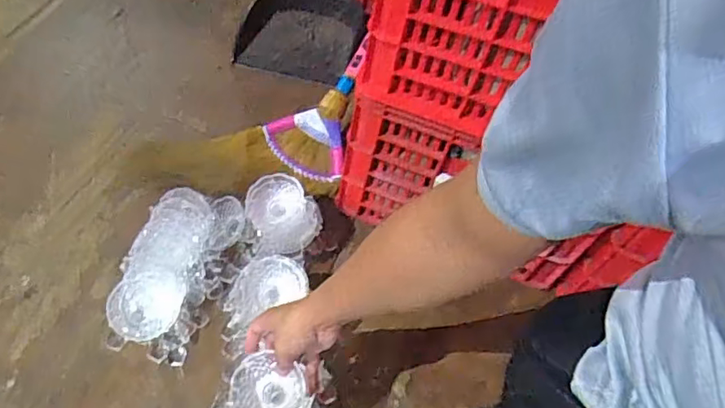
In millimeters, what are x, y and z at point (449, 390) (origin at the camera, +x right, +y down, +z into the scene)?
(129, 288, 889)

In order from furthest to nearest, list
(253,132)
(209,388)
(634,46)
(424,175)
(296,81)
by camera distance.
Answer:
(296,81)
(253,132)
(424,175)
(209,388)
(634,46)

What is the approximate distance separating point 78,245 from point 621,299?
83.2 cm

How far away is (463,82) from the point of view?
2.486ft

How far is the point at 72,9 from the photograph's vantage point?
1.141 meters

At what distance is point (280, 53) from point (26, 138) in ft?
1.849

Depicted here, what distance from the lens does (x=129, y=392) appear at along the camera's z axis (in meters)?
0.800

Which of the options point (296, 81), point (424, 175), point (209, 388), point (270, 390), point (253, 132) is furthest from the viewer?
point (296, 81)

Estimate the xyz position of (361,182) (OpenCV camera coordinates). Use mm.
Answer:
(-6, -37, 973)

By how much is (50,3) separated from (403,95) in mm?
879

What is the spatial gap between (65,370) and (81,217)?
272mm

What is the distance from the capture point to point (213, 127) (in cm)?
113.5

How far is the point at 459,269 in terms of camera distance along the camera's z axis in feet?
1.421

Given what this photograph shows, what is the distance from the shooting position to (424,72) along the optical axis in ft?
2.497

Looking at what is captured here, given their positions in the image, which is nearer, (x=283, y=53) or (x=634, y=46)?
(x=634, y=46)

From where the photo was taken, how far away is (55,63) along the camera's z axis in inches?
45.63

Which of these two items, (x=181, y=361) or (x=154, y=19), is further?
(x=154, y=19)

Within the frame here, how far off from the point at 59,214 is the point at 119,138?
0.654ft

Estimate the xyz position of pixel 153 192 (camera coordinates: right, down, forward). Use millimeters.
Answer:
(-389, -21, 999)

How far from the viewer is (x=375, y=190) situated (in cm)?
97.7

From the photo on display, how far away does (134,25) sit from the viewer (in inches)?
48.75

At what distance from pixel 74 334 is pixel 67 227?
19.6 cm

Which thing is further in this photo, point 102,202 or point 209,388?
point 102,202
